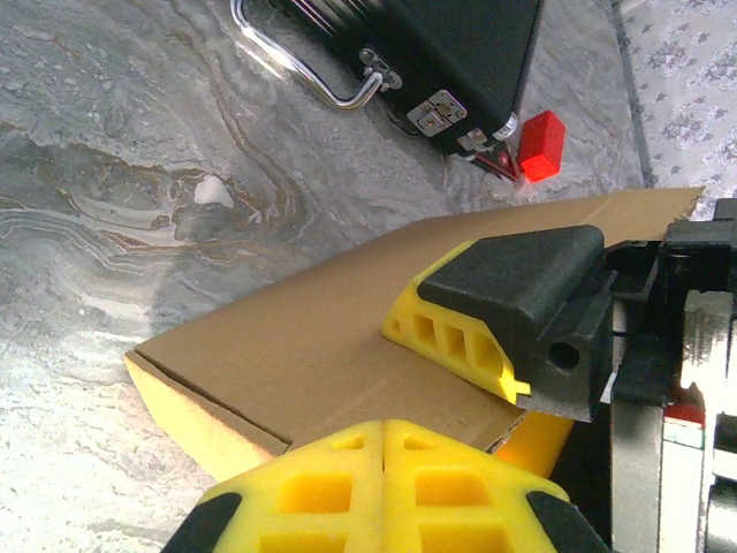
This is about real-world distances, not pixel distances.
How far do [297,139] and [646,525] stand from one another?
0.264 m

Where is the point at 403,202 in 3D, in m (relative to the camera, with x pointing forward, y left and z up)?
(0.335, -0.022, 0.056)

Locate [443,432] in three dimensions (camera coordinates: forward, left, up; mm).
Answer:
(105, -16, -36)

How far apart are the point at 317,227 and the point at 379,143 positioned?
0.089 meters

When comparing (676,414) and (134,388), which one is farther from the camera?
(134,388)

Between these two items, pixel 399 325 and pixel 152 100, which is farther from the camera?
pixel 152 100

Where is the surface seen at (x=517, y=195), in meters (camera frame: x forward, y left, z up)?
(0.425, -0.135, 0.077)

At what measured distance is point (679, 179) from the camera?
0.659 meters

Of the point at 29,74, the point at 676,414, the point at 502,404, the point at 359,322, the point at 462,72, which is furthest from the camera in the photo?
the point at 462,72

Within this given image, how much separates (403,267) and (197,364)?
0.334ft

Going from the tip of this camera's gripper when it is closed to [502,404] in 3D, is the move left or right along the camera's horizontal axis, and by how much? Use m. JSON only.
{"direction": "right", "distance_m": 0.030}

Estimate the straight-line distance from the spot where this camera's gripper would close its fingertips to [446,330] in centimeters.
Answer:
3.8

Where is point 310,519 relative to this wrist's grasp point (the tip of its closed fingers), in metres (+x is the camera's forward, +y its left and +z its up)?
(-0.035, 0.010, 0.004)

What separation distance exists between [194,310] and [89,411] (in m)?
0.064

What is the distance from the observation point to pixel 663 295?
0.097 m

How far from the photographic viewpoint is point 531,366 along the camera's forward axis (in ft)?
0.325

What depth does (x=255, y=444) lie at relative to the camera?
116 millimetres

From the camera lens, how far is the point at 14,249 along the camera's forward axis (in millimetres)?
193

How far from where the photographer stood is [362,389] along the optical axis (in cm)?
12.6

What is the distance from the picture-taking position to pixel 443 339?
0.397ft

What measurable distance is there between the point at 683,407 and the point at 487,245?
2.66 inches

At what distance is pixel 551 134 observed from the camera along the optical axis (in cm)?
42.5

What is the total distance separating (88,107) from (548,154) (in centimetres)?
36.1

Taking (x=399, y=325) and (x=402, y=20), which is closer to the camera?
(x=399, y=325)

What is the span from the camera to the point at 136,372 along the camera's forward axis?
0.189 m

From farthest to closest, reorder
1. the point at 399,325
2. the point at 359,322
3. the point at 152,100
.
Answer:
the point at 152,100, the point at 359,322, the point at 399,325

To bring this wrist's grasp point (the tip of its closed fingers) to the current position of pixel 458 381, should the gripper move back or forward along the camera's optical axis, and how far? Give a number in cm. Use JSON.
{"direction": "forward", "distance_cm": 2.8}
